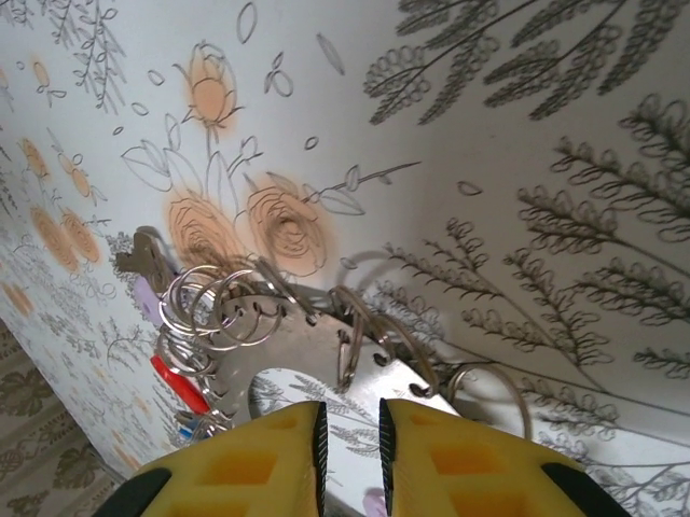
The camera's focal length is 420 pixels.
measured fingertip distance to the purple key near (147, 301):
12.7 centimeters
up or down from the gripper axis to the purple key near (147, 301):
down
